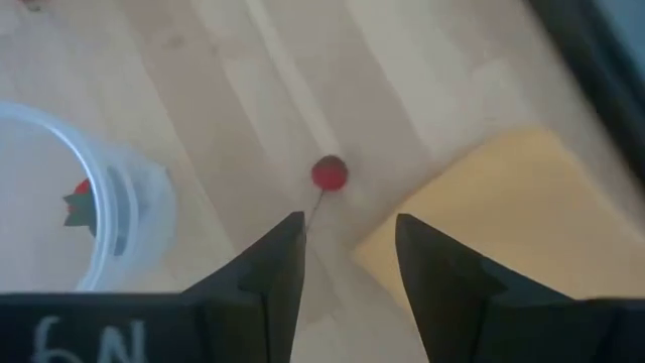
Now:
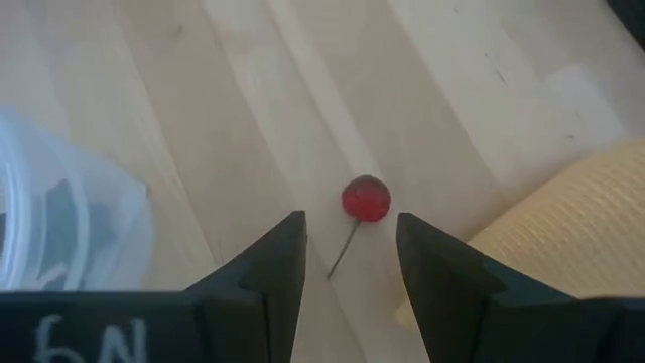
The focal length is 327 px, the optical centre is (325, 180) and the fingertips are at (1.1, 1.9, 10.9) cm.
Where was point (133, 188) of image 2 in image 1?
[156, 169]
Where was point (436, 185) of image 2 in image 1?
[384, 159]
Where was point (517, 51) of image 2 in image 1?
[451, 49]
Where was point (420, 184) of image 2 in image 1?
[372, 159]
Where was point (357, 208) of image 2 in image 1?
[323, 181]
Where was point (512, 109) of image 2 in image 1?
[445, 97]
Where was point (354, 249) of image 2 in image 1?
[322, 212]
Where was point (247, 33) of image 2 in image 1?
[234, 39]
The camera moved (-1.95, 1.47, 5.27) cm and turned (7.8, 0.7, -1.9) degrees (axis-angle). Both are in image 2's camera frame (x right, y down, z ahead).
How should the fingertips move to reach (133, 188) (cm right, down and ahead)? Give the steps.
Match in image 1: (156, 169)
Lens distortion: small
With the camera's turn undone = (156, 169) rotated by (-7.8, -0.7, 1.9) degrees = (150, 208)
Disparity in y = 208 - 188 = 20 px
Pixels from centre = 208 - 180 = 28 px
Depth = (focal length * move down - pixels from centre * move ahead) / disparity = (327 * 1.47 - 28 * 5.27) / 20 = (480.69 - 147.56) / 20 = 333.13 / 20 = 16.7 cm
Right of the camera ~ -10.0 cm
Down from the camera ~ 0.4 cm
Offset = (right, down, depth) - fingertips = (-10.0, 0.4, 16.7) - (1.1, 1.9, 10.9) = (-11.1, -1.5, 5.8) cm
Would closing now pinch that exact spot? no
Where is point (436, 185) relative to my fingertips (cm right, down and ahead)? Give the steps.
Match in image 1: (384, 159)
Lens distortion: small
With the camera's turn undone = (384, 159) rotated by (-7.8, -0.7, 1.9) degrees = (380, 205)
Disparity in x = 380 - 436 = -56 px
Pixels from centre = 380 - 325 = 55 px
Depth = (focal length * move right - pixels from centre * move ahead) / disparity = (327 * (-1.95) - 55 * 5.27) / (-56) = (-637.65 - 289.85) / (-56) = -927.5 / (-56) = 16.6 cm
Right of the camera = (x - centre x) * depth / focal length = (436 - 325) * 16.6 / 327 = 5.6 cm
Down from the camera = (y - centre y) * depth / focal length = (185 - 180) * 16.6 / 327 = 0.3 cm
Offset = (right, down, depth) - fingertips = (5.6, 0.3, 16.6) - (1.1, 1.9, 10.9) = (4.5, -1.6, 5.7) cm
Would closing now pinch that exact spot? no
